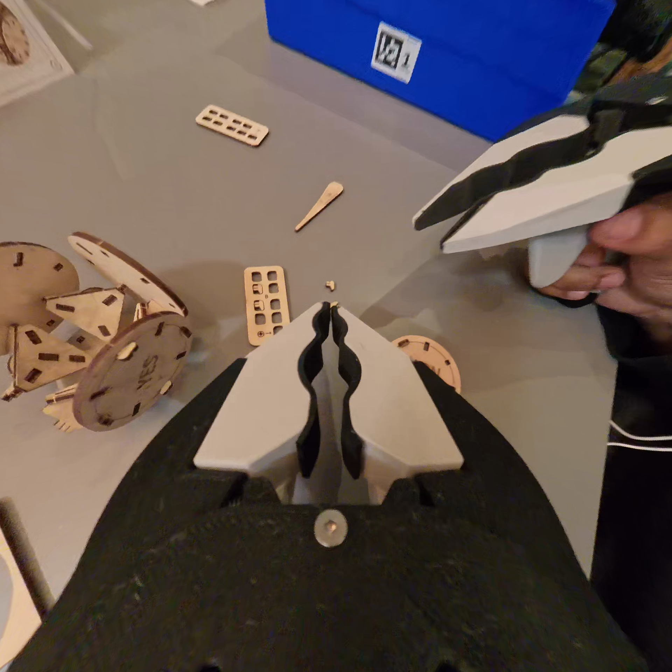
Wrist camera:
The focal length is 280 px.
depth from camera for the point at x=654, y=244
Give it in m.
0.125 m
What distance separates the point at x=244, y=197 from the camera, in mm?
207 mm
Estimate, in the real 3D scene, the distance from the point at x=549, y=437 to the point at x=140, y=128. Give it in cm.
35.9 cm
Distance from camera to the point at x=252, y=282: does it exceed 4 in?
yep
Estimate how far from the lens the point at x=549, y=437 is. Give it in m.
0.172 m
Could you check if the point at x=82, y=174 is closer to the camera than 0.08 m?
nope
